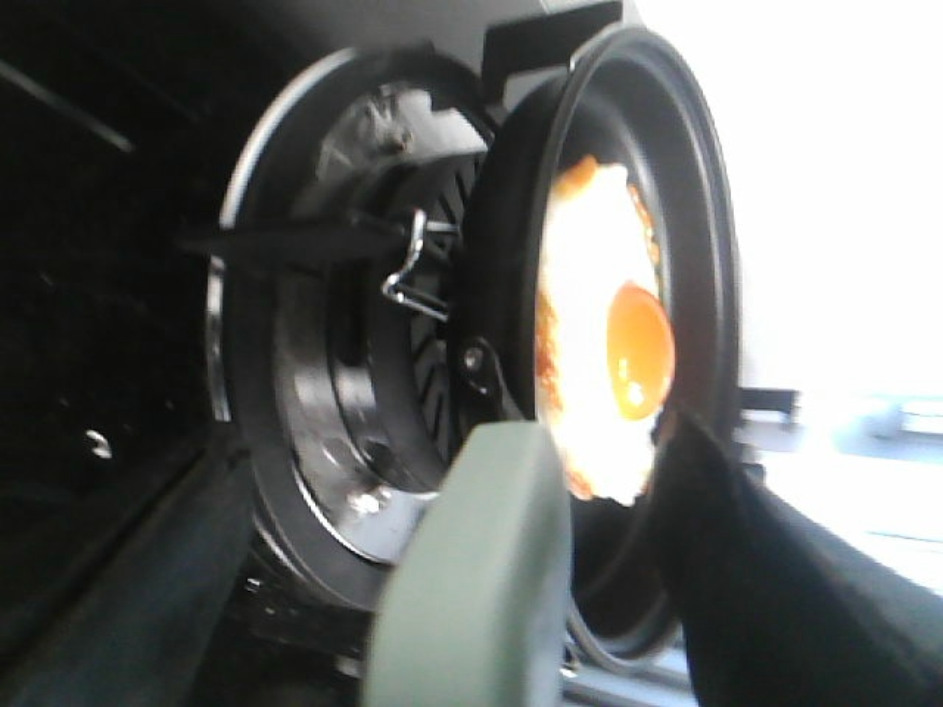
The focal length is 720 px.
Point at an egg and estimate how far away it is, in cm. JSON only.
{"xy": [604, 342], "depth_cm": 20.3}
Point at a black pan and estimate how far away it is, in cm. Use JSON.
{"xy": [626, 106], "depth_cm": 21.1}
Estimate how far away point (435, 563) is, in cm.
6.4
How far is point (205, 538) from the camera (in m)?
0.093
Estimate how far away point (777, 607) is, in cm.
8.1
